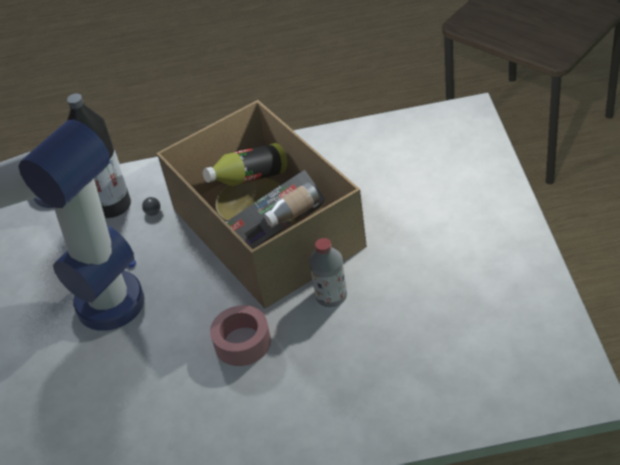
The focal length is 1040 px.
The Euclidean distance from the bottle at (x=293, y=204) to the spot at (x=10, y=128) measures 2.10 m.
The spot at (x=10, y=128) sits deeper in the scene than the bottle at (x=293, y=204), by 1.77 m.
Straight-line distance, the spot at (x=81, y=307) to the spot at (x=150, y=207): 0.30 m.
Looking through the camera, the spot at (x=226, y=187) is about 2.30 m away.
